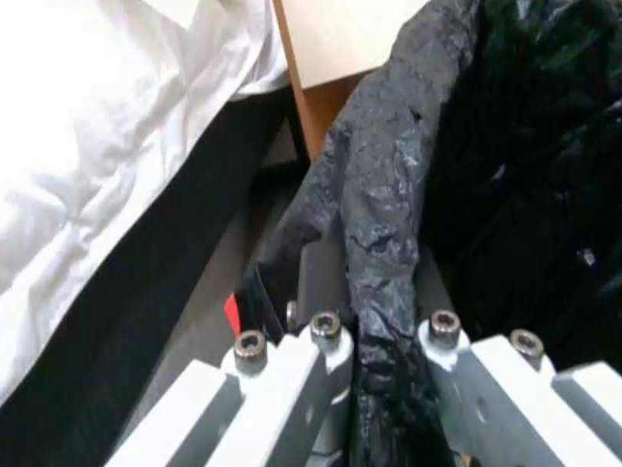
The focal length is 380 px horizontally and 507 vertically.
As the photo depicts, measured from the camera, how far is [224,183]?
52.1cm

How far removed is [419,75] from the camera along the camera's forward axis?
0.449ft

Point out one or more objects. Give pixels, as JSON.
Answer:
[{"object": "glossy black bag liner", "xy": [388, 192]}]

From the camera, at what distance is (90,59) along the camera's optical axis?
25.3 cm

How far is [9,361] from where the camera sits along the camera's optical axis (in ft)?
0.692

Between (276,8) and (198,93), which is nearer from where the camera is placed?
(198,93)

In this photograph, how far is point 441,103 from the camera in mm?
132

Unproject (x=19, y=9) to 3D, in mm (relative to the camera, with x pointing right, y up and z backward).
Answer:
(-154, 89, -204)

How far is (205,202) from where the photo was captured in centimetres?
47.1

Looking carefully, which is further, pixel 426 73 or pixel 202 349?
pixel 202 349

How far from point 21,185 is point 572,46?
10.97 inches

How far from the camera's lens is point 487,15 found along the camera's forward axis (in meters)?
0.153

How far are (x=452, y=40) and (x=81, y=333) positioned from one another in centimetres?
29.6

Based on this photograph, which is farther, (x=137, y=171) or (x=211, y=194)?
(x=211, y=194)

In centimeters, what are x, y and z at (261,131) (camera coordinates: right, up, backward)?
(-8.5, 13.2, -65.6)

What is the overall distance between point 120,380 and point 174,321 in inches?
3.17

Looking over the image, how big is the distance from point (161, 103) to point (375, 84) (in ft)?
0.801

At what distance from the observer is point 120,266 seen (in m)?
0.331
